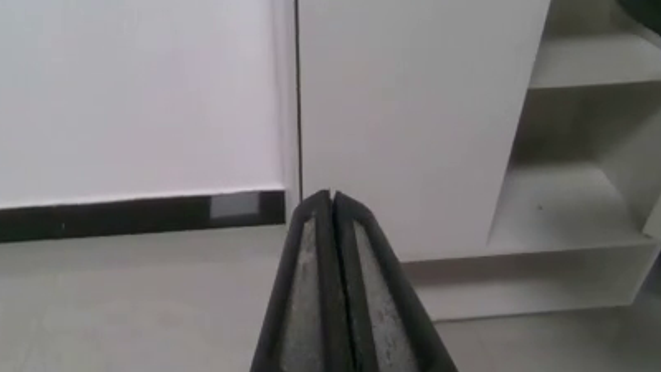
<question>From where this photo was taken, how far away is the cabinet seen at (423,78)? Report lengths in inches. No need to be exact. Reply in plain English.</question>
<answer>In camera coordinates, the cabinet seen at (423,78) has a depth of 19in.</answer>
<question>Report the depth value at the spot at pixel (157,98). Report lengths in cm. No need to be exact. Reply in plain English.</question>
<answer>The depth of the spot at pixel (157,98) is 69cm.</answer>
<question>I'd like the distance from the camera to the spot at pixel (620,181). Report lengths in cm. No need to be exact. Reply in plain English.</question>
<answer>The spot at pixel (620,181) sits 69cm from the camera.</answer>
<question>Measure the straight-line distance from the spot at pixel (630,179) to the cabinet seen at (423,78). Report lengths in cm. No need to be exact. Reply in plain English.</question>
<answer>Measured point to point, the spot at pixel (630,179) and the cabinet seen at (423,78) are 34cm apart.</answer>
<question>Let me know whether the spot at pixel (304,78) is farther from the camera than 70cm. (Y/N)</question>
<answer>N</answer>
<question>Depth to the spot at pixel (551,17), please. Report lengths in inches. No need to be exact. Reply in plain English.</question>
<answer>The spot at pixel (551,17) appears at a camera distance of 27in.</answer>
